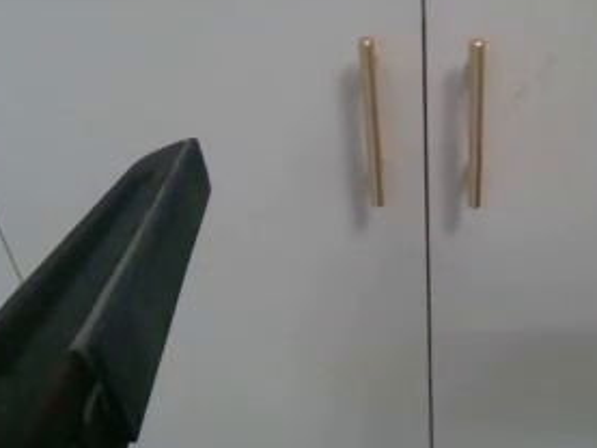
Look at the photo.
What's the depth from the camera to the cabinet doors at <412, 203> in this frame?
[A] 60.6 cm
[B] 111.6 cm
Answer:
A
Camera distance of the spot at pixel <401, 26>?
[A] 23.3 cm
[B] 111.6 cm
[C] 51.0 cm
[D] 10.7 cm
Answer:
C
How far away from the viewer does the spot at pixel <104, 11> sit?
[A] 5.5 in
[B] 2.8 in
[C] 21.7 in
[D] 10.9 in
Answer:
C
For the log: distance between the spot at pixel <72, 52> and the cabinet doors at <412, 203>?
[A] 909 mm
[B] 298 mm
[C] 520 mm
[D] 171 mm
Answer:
B
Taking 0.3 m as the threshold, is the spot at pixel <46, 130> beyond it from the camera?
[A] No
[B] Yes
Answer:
B
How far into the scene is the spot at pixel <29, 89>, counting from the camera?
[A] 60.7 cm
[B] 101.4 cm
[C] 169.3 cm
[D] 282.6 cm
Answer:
A
